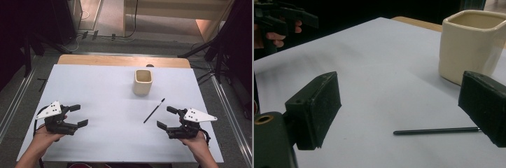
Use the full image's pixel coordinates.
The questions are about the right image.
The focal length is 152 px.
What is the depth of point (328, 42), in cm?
52.6
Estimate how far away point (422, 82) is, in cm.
29.6
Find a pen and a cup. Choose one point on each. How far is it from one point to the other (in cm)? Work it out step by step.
Pen: at (436, 132), depth ≈ 20.8 cm
Cup: at (474, 46), depth ≈ 21.4 cm
Gap in the image plane ≈ 13.3 cm
Depth gap = 21.4 - 20.8 = 0.6 cm
Total distance = sqrt(gap in the image plane^2 + depth gap^2) = sqrt(13.3^2 + 0.6^2) = 13.3 cm
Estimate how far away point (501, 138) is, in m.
0.072
